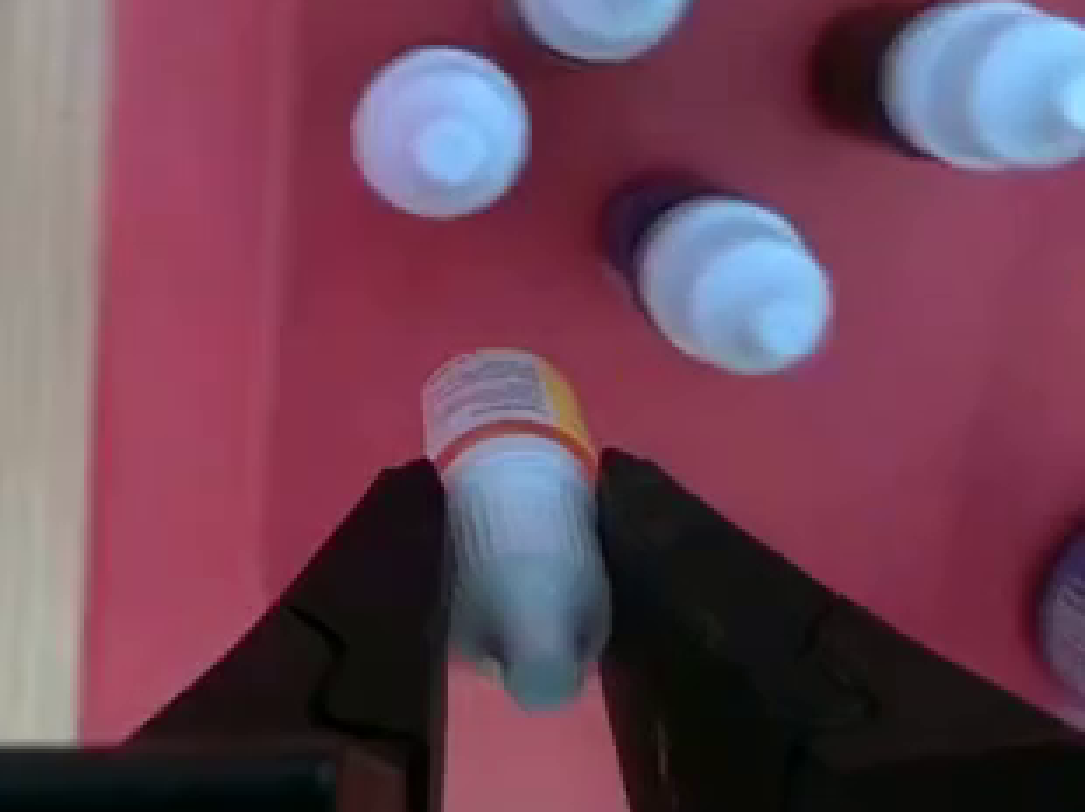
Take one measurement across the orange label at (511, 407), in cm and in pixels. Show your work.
Actual size ≈ 1.7 cm
Endpoints: (421, 407), (579, 407)
Size in the image = 579 - 421 = 158 px
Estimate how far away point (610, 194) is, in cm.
15.3
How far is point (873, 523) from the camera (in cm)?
16.4
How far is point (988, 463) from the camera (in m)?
0.163
